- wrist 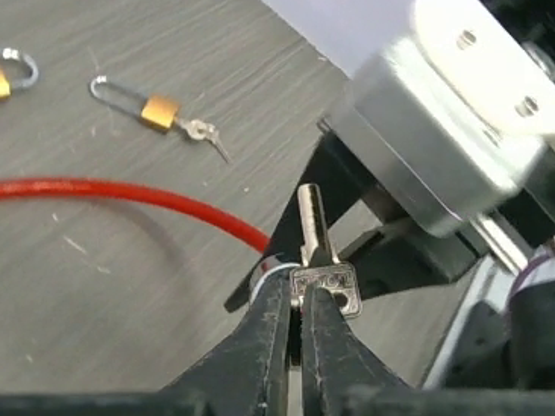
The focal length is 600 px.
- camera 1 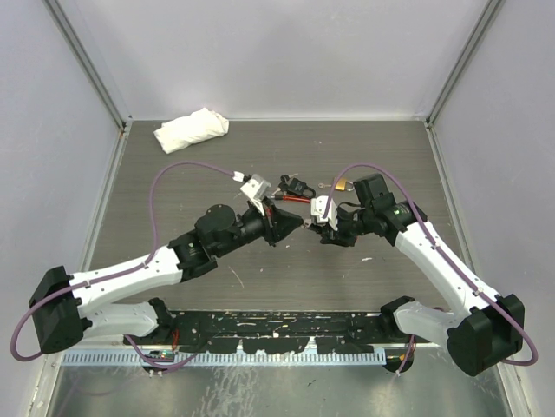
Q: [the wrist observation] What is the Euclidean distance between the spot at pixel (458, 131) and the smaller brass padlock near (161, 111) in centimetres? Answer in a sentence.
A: distance from the spot at pixel (458, 131) to the smaller brass padlock near (161, 111) is roughly 41.0 cm
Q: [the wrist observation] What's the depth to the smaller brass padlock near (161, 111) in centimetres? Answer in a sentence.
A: The z-distance from the camera to the smaller brass padlock near (161, 111) is 50.4 cm.
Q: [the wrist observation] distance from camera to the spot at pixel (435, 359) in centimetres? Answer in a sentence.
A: The spot at pixel (435, 359) sits 49.8 cm from the camera.
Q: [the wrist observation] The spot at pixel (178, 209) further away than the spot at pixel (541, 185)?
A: yes
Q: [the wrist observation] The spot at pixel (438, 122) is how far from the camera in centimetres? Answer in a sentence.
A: The depth of the spot at pixel (438, 122) is 12.1 cm.
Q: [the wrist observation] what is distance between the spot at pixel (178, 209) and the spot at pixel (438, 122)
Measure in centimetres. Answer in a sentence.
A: The 3D distance between the spot at pixel (178, 209) and the spot at pixel (438, 122) comes to 35.7 cm.
